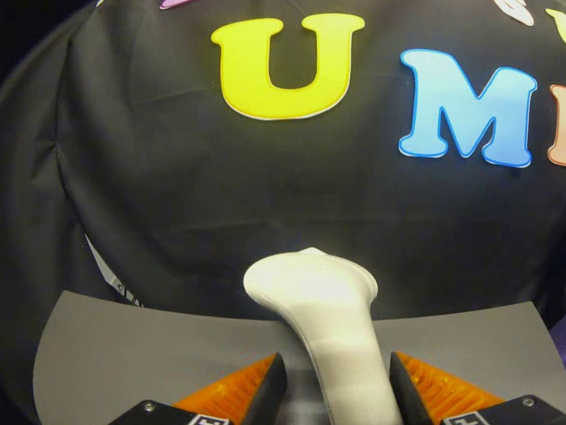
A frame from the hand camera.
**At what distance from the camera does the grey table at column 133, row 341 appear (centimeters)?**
roughly 18.5 cm

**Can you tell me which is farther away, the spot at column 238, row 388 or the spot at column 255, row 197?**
the spot at column 255, row 197

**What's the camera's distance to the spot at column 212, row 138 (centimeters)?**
roughly 53.6 cm

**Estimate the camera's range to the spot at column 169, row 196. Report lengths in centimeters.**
roughly 59.6 cm

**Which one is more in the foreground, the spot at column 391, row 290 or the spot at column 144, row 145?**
the spot at column 144, row 145

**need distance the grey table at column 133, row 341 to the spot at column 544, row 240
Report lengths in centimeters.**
roughly 105.5 cm

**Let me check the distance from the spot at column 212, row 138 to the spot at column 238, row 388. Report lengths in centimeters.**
roughly 53.2 cm

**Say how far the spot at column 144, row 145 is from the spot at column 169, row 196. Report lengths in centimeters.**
roughly 15.1 cm

